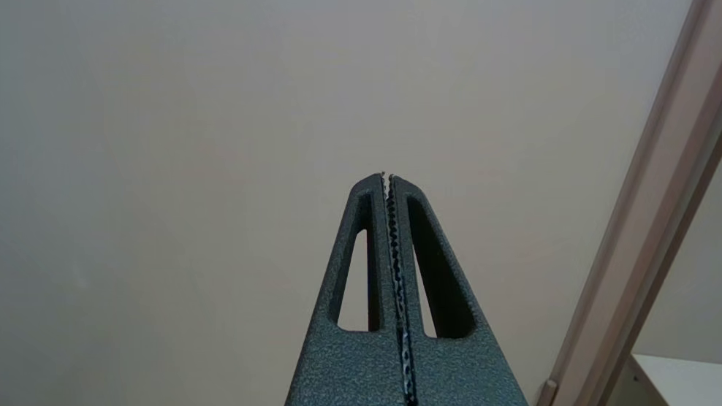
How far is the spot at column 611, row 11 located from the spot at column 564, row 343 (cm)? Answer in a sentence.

My estimate is 40.8 centimetres.

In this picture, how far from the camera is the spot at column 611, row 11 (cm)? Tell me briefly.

47.1 centimetres from the camera.

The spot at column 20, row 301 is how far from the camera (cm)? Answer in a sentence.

I'd say 61.7 centimetres.

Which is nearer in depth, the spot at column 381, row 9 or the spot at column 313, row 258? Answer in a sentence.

That's the spot at column 381, row 9.

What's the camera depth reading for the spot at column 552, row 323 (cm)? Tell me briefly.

62.0 centimetres, roughly.

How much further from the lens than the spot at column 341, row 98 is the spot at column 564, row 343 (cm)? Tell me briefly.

Estimated 12.5 centimetres.

